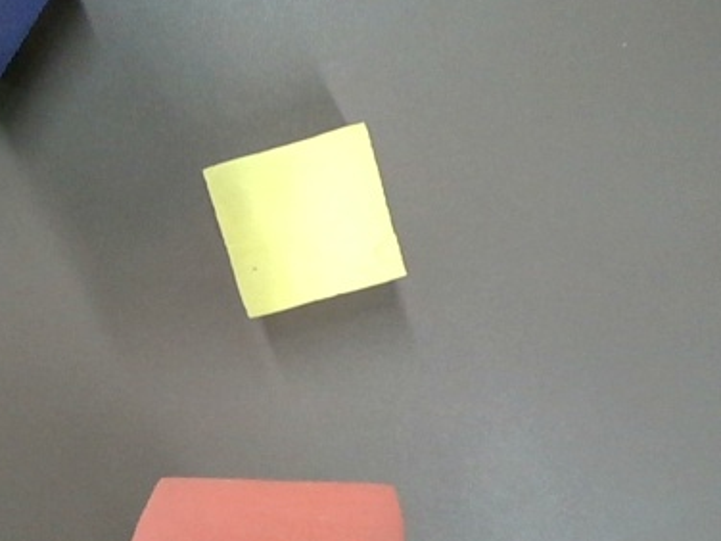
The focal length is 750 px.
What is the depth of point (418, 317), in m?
0.346
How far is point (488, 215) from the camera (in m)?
0.337
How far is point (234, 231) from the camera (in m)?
0.280
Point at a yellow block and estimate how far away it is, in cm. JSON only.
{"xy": [303, 219], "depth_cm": 27.9}
